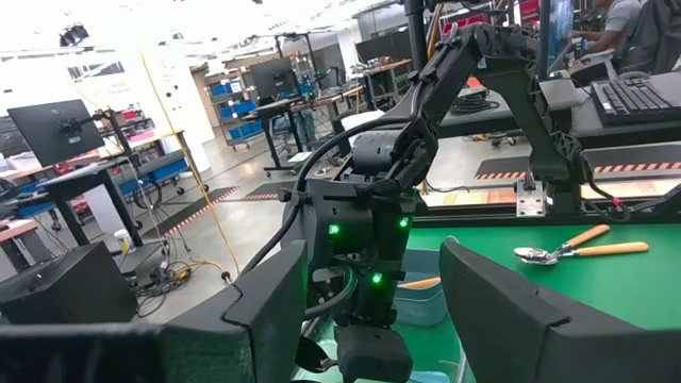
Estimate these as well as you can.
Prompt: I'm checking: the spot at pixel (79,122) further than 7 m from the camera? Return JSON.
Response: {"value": false}

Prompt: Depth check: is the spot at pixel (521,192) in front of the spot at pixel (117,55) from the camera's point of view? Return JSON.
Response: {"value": true}

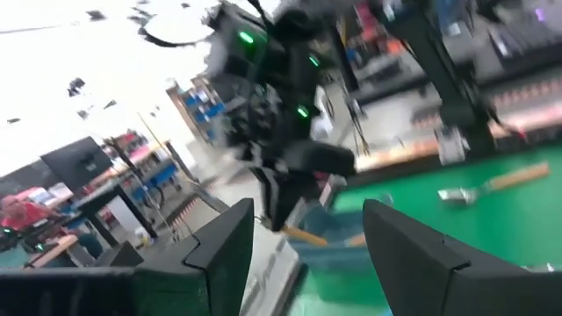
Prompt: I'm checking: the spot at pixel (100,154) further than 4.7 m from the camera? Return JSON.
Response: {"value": false}

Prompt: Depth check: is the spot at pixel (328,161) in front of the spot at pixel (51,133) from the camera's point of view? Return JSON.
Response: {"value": true}

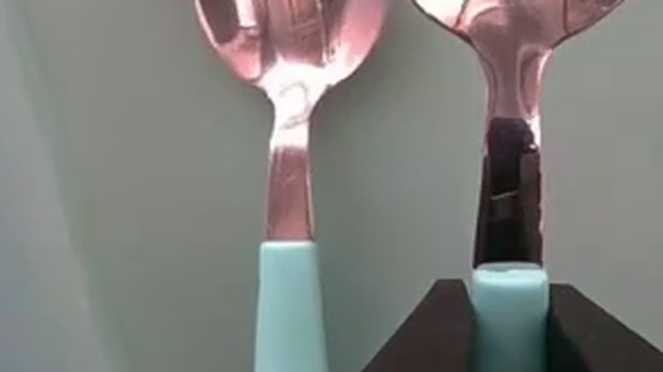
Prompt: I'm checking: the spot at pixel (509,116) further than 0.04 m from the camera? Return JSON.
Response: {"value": true}

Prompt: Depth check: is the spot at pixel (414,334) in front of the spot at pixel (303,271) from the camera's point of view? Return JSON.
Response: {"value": true}

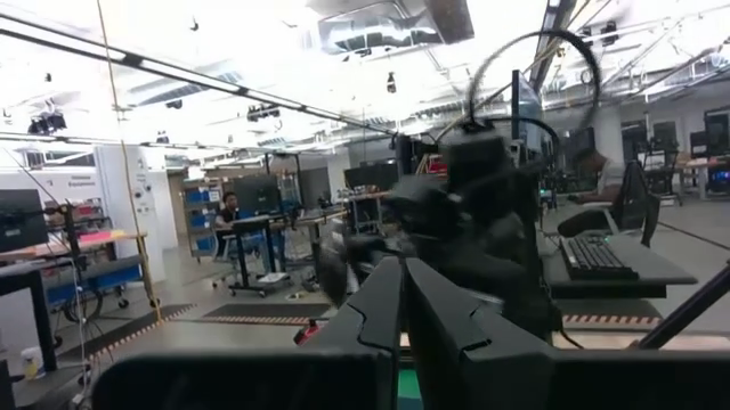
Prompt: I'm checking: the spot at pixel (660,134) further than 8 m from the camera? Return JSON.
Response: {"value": false}

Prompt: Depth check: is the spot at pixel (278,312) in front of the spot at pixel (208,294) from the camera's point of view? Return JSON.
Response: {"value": true}

